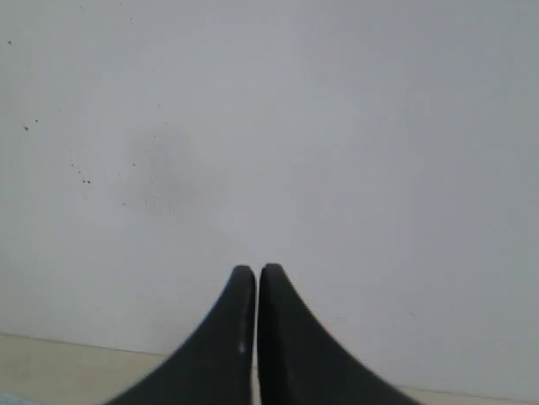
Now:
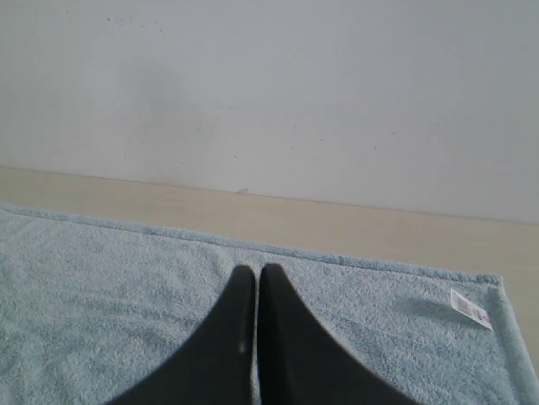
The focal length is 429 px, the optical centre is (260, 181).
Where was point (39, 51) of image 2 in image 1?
[51, 235]
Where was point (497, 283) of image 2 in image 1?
out of view
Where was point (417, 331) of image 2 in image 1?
out of view
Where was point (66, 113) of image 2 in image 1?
[76, 289]
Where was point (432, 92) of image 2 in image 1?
[441, 276]
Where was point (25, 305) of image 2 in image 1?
out of view
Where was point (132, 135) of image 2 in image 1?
[141, 309]
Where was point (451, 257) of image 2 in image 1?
out of view
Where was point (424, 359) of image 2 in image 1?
out of view
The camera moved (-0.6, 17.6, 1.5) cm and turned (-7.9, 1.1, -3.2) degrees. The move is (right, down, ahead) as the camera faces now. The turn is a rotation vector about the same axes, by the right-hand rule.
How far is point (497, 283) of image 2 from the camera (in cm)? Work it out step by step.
Same point in image 1: out of view, so can't triangulate
Depth ≈ 47.9 cm
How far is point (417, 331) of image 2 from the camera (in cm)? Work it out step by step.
Same point in image 1: out of view, so can't triangulate
Depth ≈ 41.0 cm
